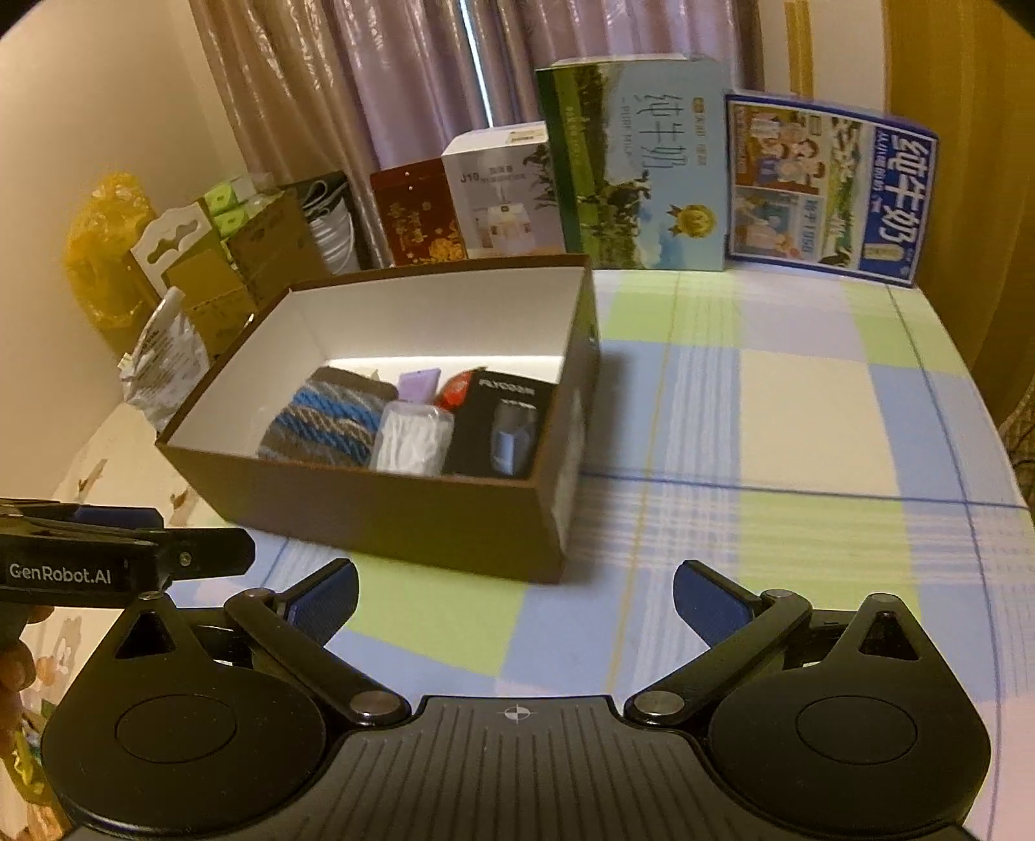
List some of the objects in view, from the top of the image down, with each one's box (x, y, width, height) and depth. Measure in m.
cardboard box: [537, 55, 193, 215]; 0.440 m
cardboard box: [728, 93, 210, 192]; 0.423 m
cardboard box: [442, 122, 123, 135]; 0.523 m
cardboard box: [158, 255, 441, 327]; 0.443 m
striped knitted fabric: [256, 367, 141, 99]; 0.385 m
purple object: [397, 368, 44, 36]; 0.466 m
dark red package: [434, 369, 46, 43]; 0.405 m
black Flycom box: [443, 370, 111, 109]; 0.355 m
clear plastic container: [370, 401, 84, 75]; 0.374 m

